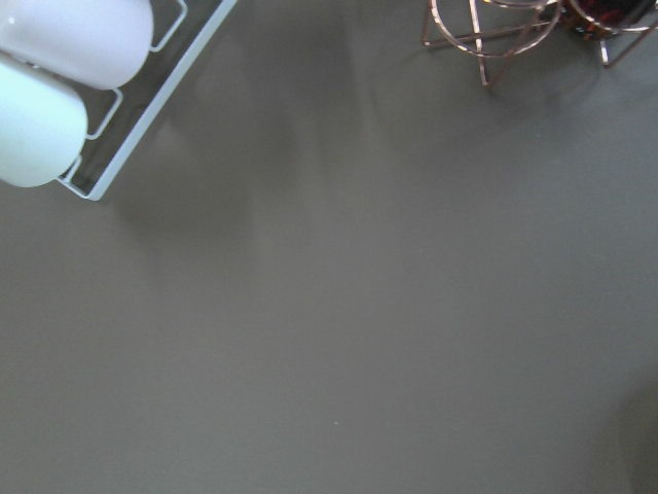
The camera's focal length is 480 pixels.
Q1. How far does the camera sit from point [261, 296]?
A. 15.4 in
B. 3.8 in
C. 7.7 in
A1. A

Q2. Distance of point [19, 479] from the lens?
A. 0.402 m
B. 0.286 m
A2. A

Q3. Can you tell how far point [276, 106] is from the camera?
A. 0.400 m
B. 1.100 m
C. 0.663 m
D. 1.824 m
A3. A

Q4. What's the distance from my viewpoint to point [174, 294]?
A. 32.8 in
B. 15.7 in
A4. B

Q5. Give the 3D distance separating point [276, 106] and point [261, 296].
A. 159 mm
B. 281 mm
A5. A

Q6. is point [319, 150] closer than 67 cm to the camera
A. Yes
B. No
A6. A

